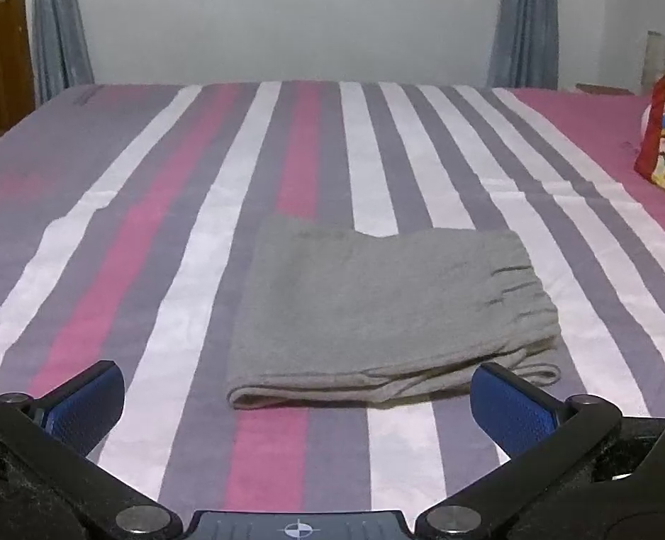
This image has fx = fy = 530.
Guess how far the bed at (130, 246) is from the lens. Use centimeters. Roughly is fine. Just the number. 63
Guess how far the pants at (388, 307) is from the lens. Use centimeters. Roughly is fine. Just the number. 48
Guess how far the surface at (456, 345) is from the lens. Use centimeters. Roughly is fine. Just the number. 43
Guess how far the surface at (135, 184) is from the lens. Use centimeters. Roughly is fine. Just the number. 78
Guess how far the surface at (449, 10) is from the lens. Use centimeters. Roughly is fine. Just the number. 190
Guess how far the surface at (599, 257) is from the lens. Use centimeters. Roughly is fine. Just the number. 63
